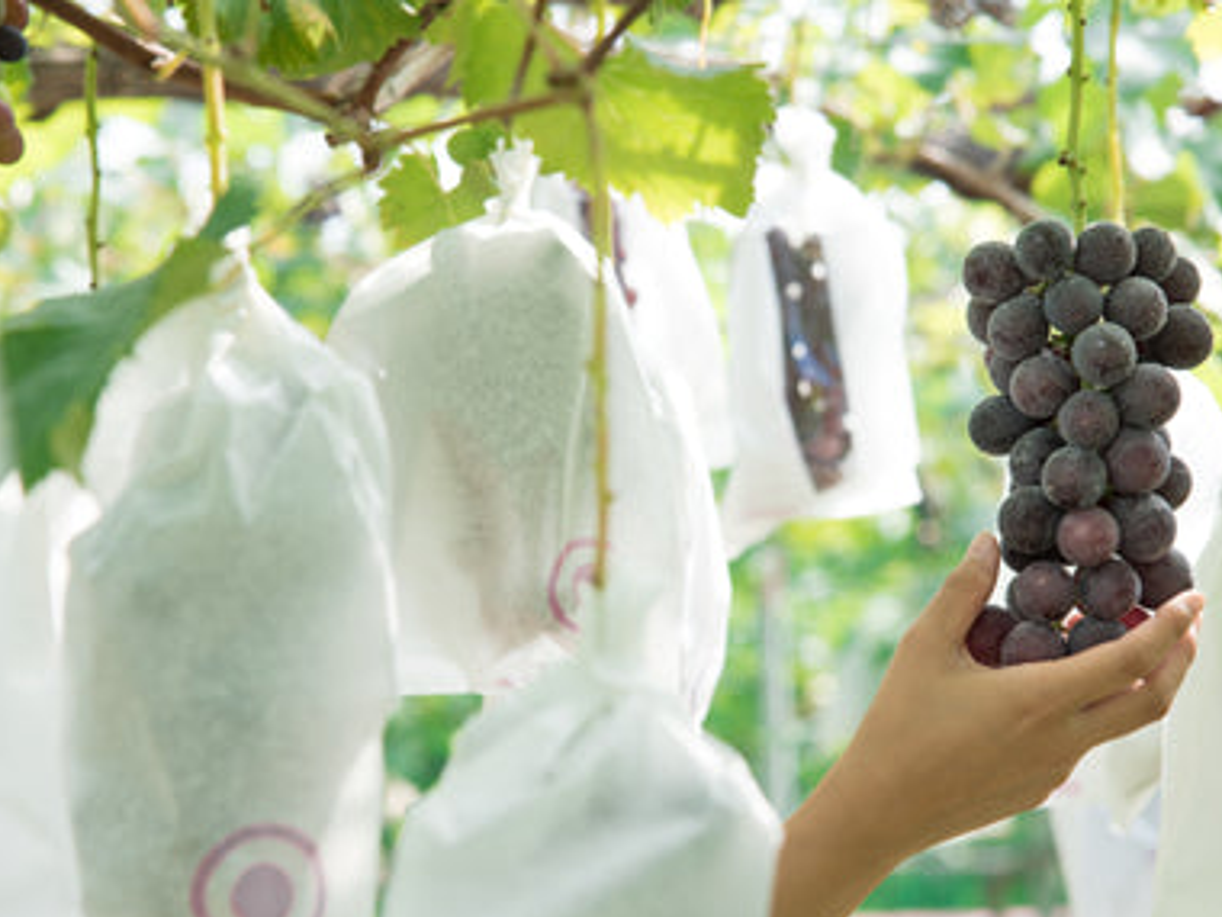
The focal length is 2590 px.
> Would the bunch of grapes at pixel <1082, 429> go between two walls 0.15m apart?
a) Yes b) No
a) Yes
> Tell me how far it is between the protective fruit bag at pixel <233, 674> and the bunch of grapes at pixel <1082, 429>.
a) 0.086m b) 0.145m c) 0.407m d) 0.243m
c) 0.407m
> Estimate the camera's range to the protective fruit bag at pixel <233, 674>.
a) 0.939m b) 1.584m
a) 0.939m
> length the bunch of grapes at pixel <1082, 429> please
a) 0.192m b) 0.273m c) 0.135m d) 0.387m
a) 0.192m
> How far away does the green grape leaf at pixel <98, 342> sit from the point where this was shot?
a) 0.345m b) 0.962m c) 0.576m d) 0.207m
b) 0.962m
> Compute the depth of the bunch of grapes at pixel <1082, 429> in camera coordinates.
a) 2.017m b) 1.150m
b) 1.150m
